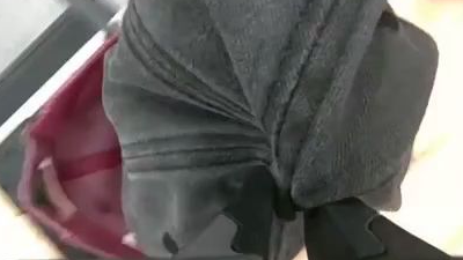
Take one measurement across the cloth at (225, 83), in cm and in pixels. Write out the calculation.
Real span ≈ 8.6 cm
Endpoints: (104, 83), (432, 83)
Span in pixels = 432 - 104 = 328 px
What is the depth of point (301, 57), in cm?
8.2
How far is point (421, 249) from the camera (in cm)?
6.2
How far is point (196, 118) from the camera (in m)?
0.092
